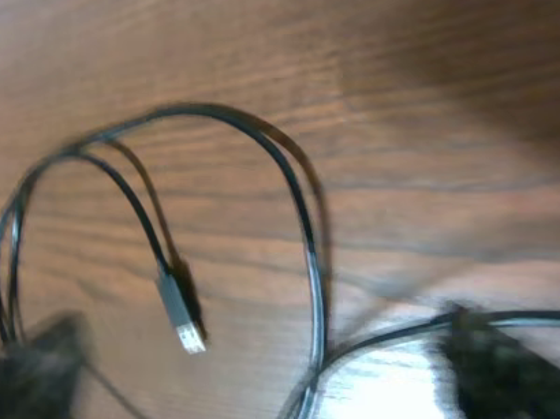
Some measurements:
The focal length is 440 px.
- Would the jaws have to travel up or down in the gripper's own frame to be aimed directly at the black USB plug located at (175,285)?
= down
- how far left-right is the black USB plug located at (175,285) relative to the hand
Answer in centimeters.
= 4.0 to the left
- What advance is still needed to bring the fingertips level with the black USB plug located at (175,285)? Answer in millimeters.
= 114
